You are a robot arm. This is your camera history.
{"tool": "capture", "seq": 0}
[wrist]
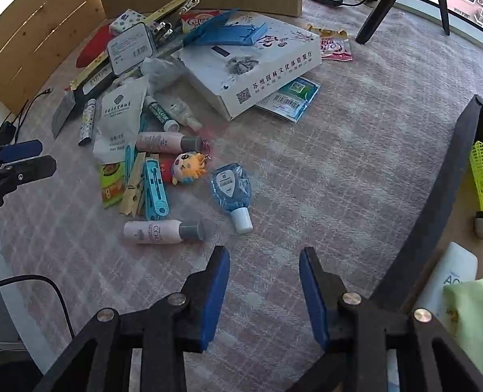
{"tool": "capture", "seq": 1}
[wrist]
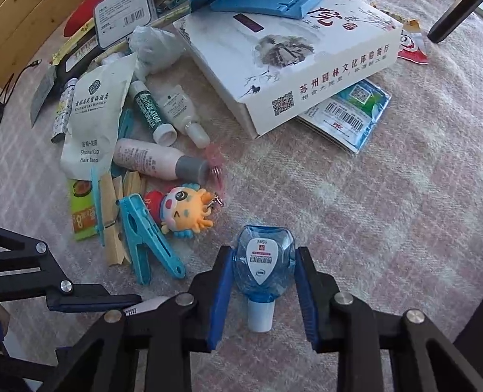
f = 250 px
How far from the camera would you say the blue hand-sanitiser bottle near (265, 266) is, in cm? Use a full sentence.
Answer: Along the camera's viewing axis, the blue hand-sanitiser bottle near (265, 266) is 10.9cm out.
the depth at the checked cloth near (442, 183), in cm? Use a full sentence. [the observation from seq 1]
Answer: The estimated depth of the checked cloth near (442, 183) from the camera is 11.5cm.
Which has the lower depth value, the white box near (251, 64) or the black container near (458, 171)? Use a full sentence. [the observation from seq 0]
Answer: Checking the white box near (251, 64) against the black container near (458, 171), the one with less depth is the black container.
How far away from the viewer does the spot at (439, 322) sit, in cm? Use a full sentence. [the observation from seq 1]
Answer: As far as I can tell, the spot at (439, 322) is 9.6cm from the camera.
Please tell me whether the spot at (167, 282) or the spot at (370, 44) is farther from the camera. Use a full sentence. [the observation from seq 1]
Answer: Comparing the spot at (370, 44) and the spot at (167, 282), the more distant object is the spot at (167, 282).
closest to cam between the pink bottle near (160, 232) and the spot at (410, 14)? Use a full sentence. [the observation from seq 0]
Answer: Looking at the pink bottle near (160, 232) and the spot at (410, 14), what sits nearer the lens is the pink bottle near (160, 232).
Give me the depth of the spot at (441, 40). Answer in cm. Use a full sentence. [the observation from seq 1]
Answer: The camera depth at the spot at (441, 40) is 13.4cm.
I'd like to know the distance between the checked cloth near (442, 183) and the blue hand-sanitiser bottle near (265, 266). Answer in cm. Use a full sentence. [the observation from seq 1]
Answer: Measured point to point, the checked cloth near (442, 183) and the blue hand-sanitiser bottle near (265, 266) are 12.1cm apart.
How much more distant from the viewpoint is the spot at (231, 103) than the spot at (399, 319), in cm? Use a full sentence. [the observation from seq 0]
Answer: The difference in camera distance, the spot at (231, 103) minus the spot at (399, 319), is 13.7cm.
